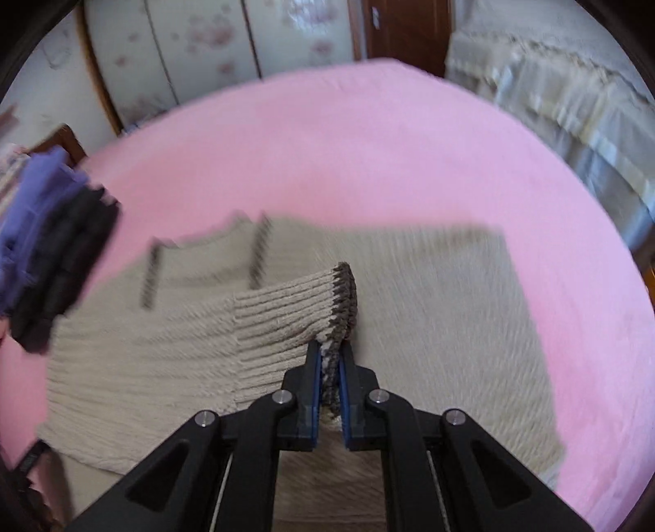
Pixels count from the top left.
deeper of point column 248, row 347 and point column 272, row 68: Point column 272, row 68.
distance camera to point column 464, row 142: 29.7 centimetres.
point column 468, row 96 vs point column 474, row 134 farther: Point column 468, row 96.
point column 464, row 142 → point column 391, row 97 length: 26.6 centimetres.
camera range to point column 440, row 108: 38.7 centimetres.
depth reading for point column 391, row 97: 44.8 centimetres.
